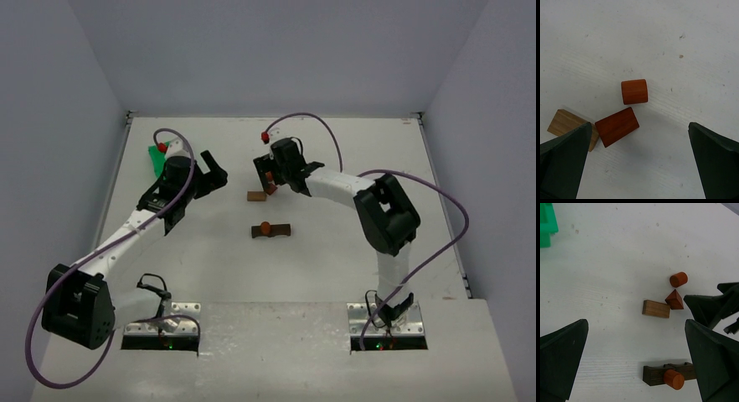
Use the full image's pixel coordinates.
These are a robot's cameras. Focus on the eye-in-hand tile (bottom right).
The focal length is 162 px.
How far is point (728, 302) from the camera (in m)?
0.233
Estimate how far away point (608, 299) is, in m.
0.306
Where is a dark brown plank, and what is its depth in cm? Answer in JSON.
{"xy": [653, 373], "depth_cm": 30.4}
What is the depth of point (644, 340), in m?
0.335
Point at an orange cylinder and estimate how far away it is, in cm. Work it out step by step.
Position in the image: (674, 379)
Endpoints: (664, 374), (683, 384)
Size in pixels = √((683 − 664)² + (384 − 374)²) = 21 px
Physical size ≈ 3.9 cm
Distance from the camera = focal length × physical size / size in pixels = 162 × 3.9 / 21 = 30.1 cm
